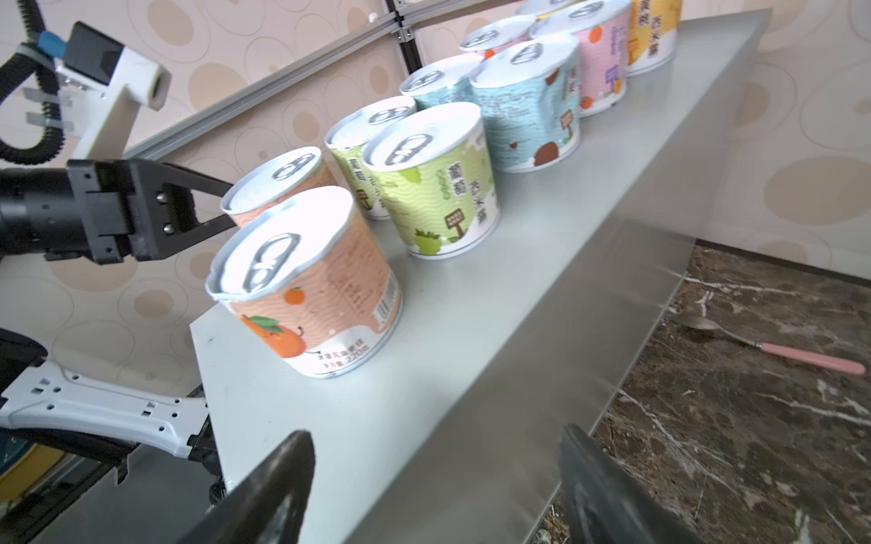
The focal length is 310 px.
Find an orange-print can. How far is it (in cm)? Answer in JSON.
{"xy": [304, 278], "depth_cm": 12.3}
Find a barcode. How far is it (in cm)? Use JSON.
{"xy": [388, 301], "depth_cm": 16.4}
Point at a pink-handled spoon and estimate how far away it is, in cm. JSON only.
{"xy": [694, 322], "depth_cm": 45.4}
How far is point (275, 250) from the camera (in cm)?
13.8
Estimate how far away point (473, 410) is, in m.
0.142
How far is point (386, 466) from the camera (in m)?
0.121
